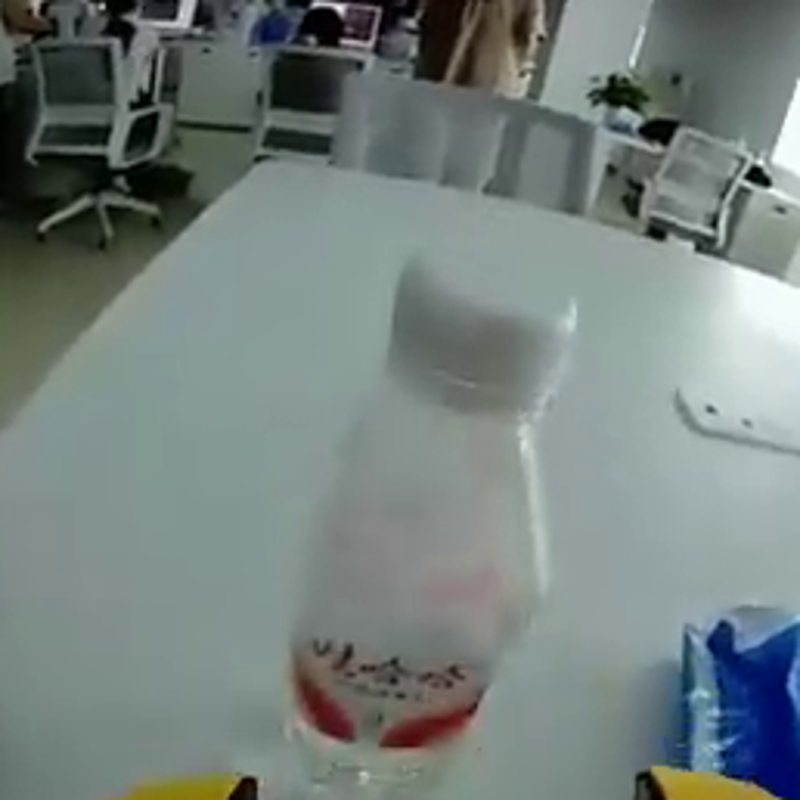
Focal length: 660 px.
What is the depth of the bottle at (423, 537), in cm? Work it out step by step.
Actual size ≈ 4.7 cm
Opposite edges: (322, 516), (543, 563)
Apparent size = √((543 - 322)² + (563 - 516)²) = 226 px
Depth = focal length × actual size / apparent size = 660 × 4.7 / 226 = 13.7 cm
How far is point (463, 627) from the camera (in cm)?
13.2
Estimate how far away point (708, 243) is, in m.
3.082
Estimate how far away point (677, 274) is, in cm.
81.9
